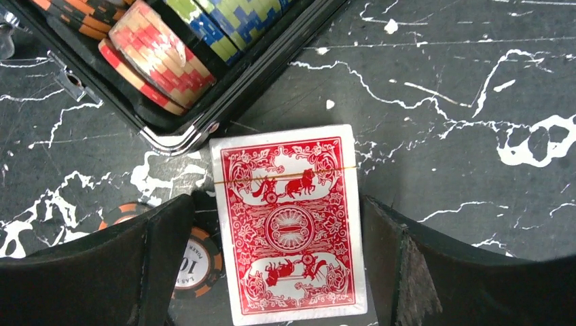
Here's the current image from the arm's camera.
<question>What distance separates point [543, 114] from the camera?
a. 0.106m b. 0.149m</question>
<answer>b</answer>
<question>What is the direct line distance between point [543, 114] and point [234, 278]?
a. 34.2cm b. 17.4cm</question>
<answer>b</answer>
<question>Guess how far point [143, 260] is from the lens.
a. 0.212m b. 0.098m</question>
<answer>b</answer>
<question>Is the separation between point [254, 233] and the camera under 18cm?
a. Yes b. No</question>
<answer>a</answer>
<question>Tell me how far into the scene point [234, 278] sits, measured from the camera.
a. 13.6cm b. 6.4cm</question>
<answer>a</answer>
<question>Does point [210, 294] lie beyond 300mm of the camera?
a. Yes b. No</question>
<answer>b</answer>
